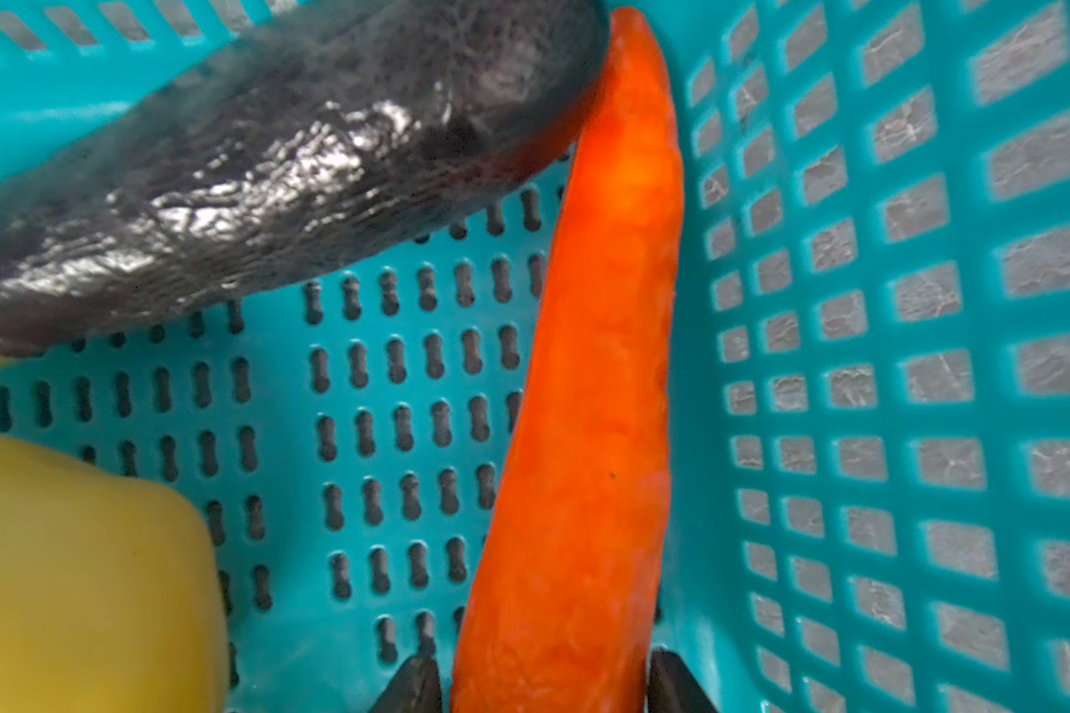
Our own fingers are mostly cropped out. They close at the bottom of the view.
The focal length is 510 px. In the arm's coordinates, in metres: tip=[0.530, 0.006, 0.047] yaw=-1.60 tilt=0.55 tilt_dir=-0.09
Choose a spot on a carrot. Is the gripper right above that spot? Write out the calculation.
Carrot: pixel (559, 611)
Going straight down, the gripper lands at: (538, 691)
Error right in the picture ≈ 0.003 m
Error up in the picture ≈ 0.018 m
Picture right, in the arm's axes = (cos(yaw), sin(yaw)) = (cos(-1.60), sin(-1.60)) = (-0.029, -1.000)
Picture up, in the arm's axes = (-sin(yaw), cos(yaw)) = (1.000, -0.029)
Move = error right × picture right + error up × picture up = 0.003 × (-0.029, -1.000) + 0.018 × (1.000, -0.029) = (0.018, -0.004) m
Target = tip + move = (0.530, 0.006) + (0.018, -0.004) = (0.548, 0.002) m
Length of the move = √(0.018² + (-0.004)²) = 0.018 m
Lined up (within 0.02 m)? 0.018 < 0.02, so yes
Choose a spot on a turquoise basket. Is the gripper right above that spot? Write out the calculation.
Turquoise basket: pixel (977, 598)
Going straight down, the gripper lands at: (538, 691)
Error right in the picture ≈ 0.056 m
Error up in the picture ≈ 0.024 m
Picture right, in the arm's axes = (cos(yaw), sin(yaw)) = (cos(-1.60), sin(-1.60)) = (-0.029, -1.000)
Picture up, in the arm's axes = (-sin(yaw), cos(yaw)) = (1.000, -0.029)
Move = error right × picture right + error up × picture up = 0.056 × (-0.029, -1.000) + 0.024 × (1.000, -0.029) = (0.022, -0.057) m
Target = tip + move = (0.530, 0.006) + (0.022, -0.057) = (0.552, -0.051) m
Length of the move = √(0.022² + (-0.057)²) = 0.061 m
Lined up (within 0.02 m)? 0.061 ≥ 0.02, so no
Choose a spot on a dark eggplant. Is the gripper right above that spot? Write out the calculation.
Dark eggplant: pixel (381, 109)
Going straight down, the gripper lands at: (538, 691)
Error right in the picture ≈ -0.026 m
Error up in the picture ≈ 0.094 m
Picture right, in the arm's axes = (cos(yaw), sin(yaw)) = (cos(-1.60), sin(-1.60)) = (-0.029, -1.000)
Picture up, in the arm's axes = (-sin(yaw), cos(yaw)) = (1.000, -0.029)
Move = error right × picture right + error up × picture up = -0.026 × (-0.029, -1.000) + 0.094 × (1.000, -0.029) = (0.095, 0.023) m
Target = tip + move = (0.530, 0.006) + (0.095, 0.023) = (0.625, 0.029) m
Length of the move = √(0.095² + 0.023²) = 0.098 m
Lined up (within 0.02 m)? 0.098 ≥ 0.02, so no
